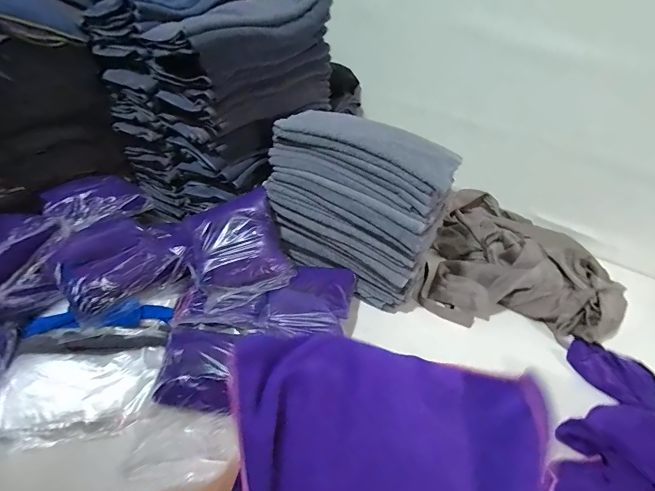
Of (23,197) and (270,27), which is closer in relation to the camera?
(270,27)

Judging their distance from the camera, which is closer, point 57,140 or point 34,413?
point 34,413

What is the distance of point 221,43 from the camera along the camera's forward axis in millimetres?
570

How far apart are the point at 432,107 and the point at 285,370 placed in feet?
4.514

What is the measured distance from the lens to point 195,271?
0.687 m

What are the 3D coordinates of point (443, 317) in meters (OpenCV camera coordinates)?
(0.260, 0.162, 0.766)

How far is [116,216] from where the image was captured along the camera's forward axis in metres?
0.683

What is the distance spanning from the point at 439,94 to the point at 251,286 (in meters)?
1.150

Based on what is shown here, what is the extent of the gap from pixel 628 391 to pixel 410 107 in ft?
3.768

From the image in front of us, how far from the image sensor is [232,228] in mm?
689

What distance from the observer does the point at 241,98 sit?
653 millimetres

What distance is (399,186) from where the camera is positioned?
0.595 metres

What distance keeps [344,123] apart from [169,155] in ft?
1.388

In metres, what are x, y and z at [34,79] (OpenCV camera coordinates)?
(-0.578, -0.327, 0.675)

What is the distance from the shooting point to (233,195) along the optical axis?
2.453 ft

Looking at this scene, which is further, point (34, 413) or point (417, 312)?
point (417, 312)

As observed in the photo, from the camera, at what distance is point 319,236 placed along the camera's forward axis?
713mm

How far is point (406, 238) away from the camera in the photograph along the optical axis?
61.3 centimetres

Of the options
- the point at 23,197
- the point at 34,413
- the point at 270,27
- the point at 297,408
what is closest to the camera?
the point at 297,408

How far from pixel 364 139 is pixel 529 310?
0.536 meters

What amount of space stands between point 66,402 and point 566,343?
0.949 m

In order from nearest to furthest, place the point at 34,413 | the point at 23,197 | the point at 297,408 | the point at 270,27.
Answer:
the point at 297,408 → the point at 34,413 → the point at 270,27 → the point at 23,197

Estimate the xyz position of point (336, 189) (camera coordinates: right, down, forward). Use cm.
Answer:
(1.8, -10.6, 65.1)
